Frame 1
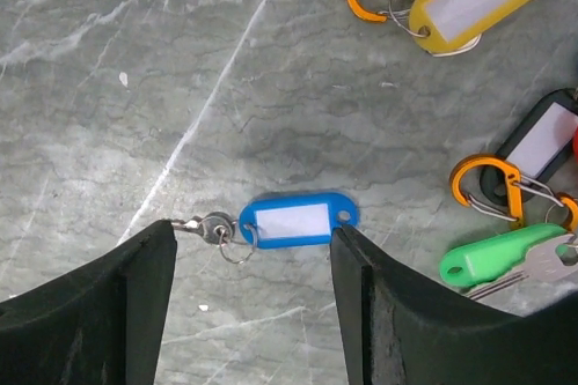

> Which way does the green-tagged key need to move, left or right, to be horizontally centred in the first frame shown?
Left
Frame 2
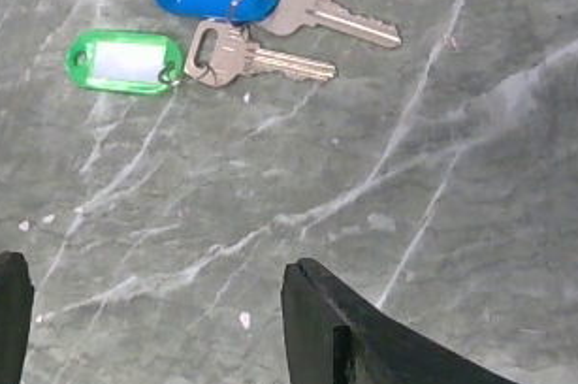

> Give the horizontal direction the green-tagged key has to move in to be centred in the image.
Right
